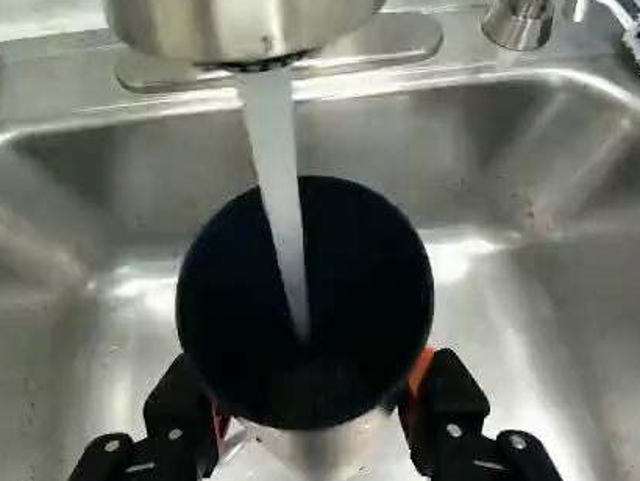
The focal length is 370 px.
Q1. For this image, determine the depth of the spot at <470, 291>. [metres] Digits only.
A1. 0.428

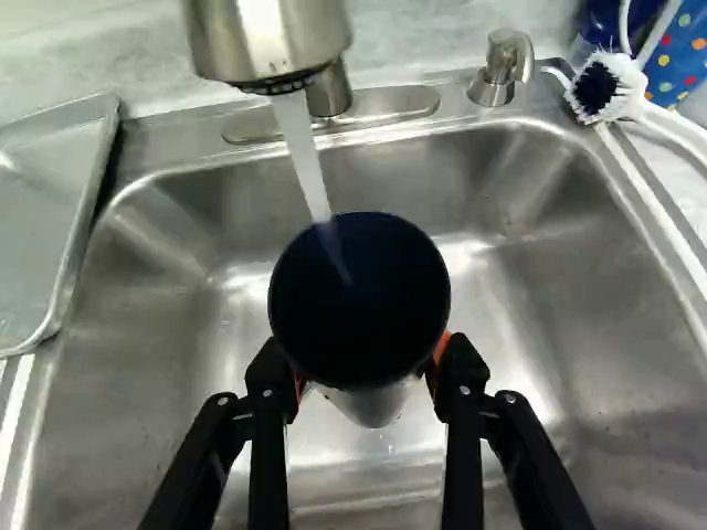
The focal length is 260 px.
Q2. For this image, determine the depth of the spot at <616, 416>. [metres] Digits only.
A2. 0.275

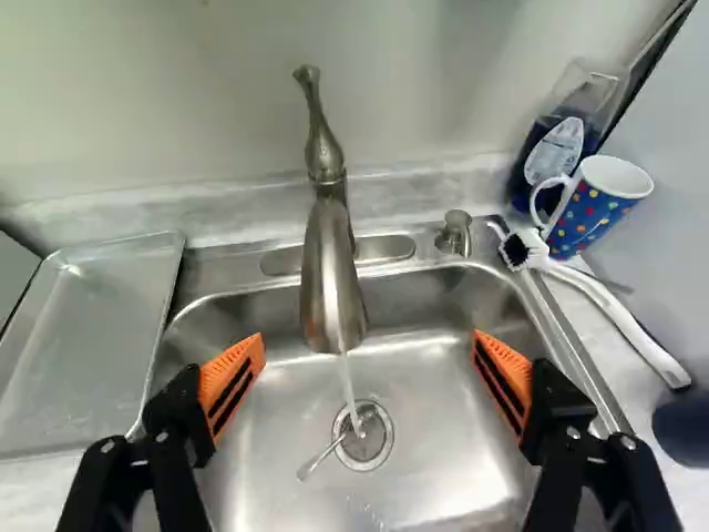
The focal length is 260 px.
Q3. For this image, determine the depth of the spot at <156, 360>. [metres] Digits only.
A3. 0.341

